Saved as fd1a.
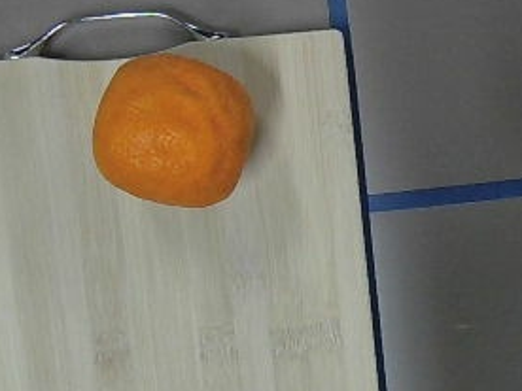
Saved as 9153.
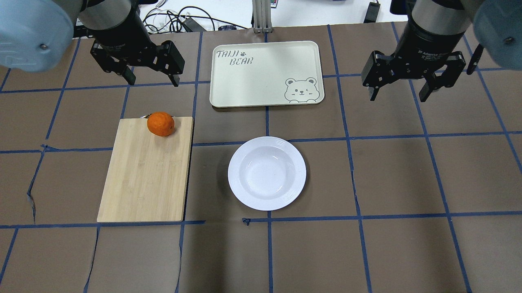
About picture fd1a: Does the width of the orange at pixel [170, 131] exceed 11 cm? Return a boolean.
false
